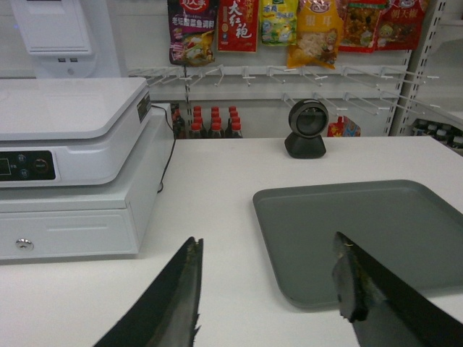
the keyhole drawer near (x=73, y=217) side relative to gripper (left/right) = Left
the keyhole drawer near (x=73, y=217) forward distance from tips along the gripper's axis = 22 cm
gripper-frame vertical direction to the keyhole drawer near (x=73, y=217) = Down
